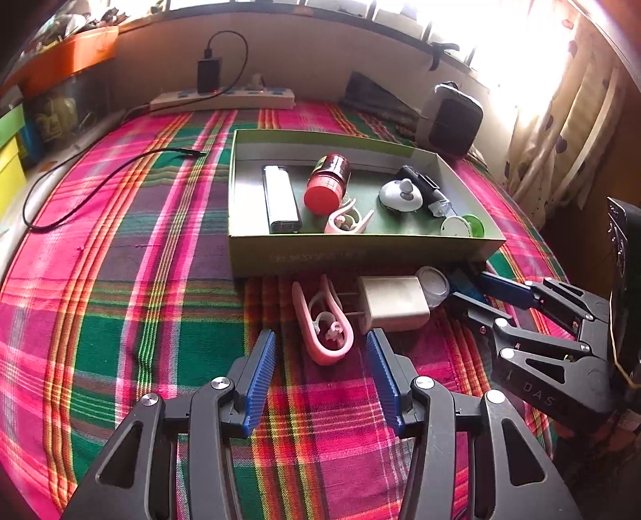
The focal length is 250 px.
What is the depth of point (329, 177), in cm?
17.5
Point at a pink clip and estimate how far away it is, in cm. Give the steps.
Pixel: (341, 331)
Endpoints: (300, 327), (344, 313)
Apparent span = √((344 − 300)² + (327 − 313)²) = 46 px
Physical span ≈ 2.3 cm
Distance = focal length × physical span / apparent span = 250 × 2.3 / 46 = 12.5 cm
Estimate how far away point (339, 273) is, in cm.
16.1
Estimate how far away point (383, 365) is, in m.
0.088
